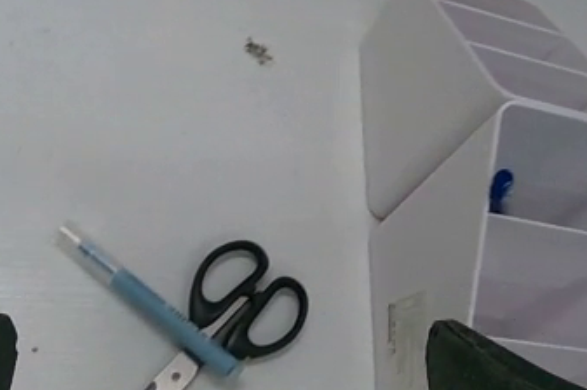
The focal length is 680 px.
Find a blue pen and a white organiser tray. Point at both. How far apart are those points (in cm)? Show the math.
Blue pen: at (93, 258), depth ≈ 35.1 cm
White organiser tray: at (546, 275), depth ≈ 35.5 cm
Offset across the image ≈ 23.6 cm
Depth offset = 35.5 − 35.1 = 0.4 cm
Total distance = √(offset across the image² + depth offset²) = √(23.6² + 0.4²) = 23.6 cm
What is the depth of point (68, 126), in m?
0.383
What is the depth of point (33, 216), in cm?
35.6
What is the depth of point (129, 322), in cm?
34.9
